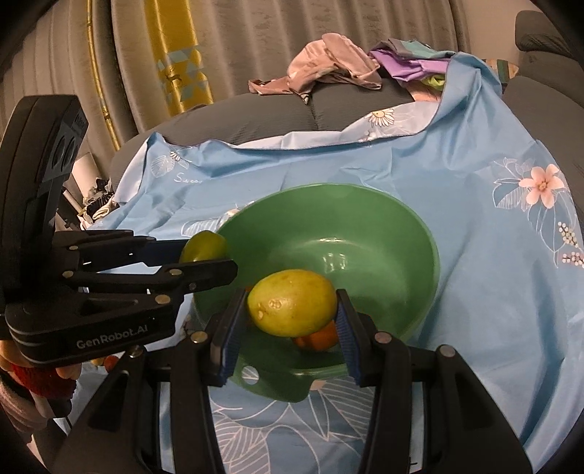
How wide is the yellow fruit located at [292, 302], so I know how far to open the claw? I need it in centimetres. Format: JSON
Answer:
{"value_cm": 4}
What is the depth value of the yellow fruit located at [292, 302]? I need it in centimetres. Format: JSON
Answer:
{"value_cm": 10}
